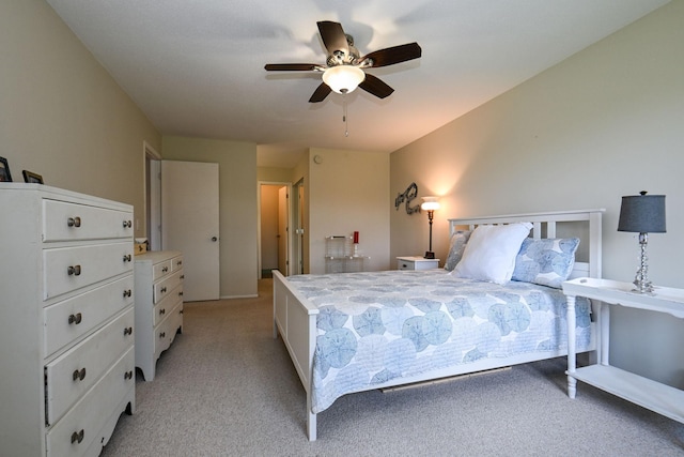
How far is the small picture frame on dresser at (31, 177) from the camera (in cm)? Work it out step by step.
Endpoints: (22, 175), (42, 177)
Actual size: about 10.1 cm
Size in the image = sqrt((42 - 22)^2 + (177 - 175)^2) = 20 px
Focal length: about 310 px
Depth = focal length * actual size / size in the image = 310 * 10.1 / 20 = 156.6 cm
